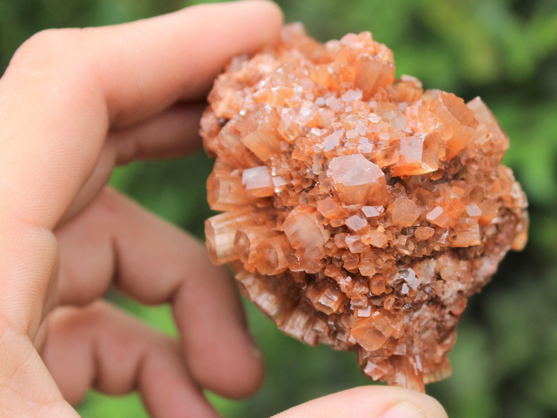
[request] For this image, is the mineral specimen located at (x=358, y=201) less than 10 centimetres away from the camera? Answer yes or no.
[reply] No
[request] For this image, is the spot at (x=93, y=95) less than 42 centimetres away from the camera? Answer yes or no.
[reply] Yes
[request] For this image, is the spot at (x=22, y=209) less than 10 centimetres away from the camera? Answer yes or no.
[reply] No
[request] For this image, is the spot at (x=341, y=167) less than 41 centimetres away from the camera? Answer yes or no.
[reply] Yes
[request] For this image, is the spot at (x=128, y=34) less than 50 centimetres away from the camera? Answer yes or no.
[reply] Yes
